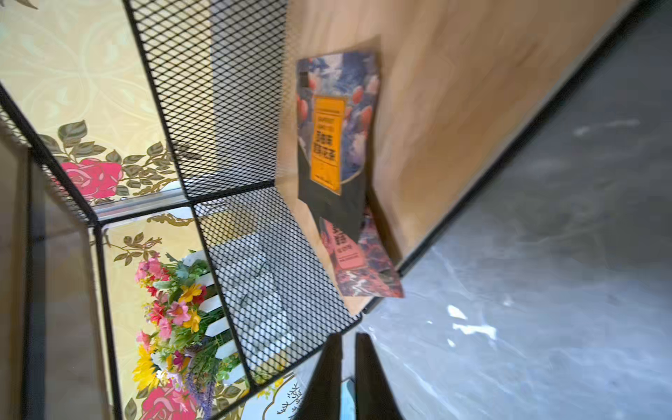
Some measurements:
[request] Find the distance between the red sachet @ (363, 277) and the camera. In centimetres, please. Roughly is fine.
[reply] 16 cm
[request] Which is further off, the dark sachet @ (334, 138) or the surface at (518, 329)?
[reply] The dark sachet @ (334, 138)
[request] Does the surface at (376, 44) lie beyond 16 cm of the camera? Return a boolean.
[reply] False
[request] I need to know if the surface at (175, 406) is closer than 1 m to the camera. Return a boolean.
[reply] True
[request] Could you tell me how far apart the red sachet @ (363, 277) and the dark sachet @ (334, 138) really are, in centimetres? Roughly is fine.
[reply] 9 cm
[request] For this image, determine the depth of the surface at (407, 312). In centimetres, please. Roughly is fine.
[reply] 16 cm
